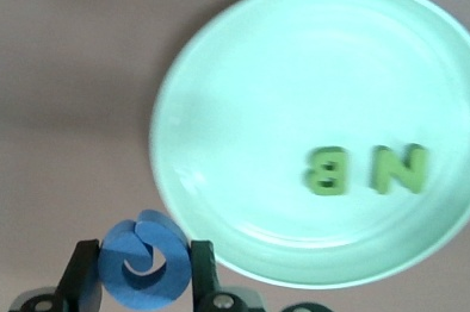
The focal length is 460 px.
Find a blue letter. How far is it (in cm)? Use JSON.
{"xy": [144, 262], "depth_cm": 15.1}
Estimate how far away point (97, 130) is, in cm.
30.4
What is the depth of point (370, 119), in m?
0.282
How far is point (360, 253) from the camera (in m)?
0.299
